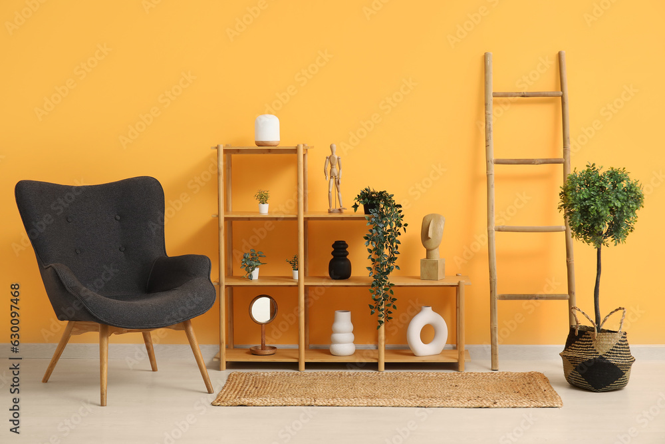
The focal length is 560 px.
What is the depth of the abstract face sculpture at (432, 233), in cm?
296.7
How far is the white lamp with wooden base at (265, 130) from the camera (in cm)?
296.5
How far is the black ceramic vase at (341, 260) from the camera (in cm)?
299.4
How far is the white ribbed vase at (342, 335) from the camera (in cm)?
304.1
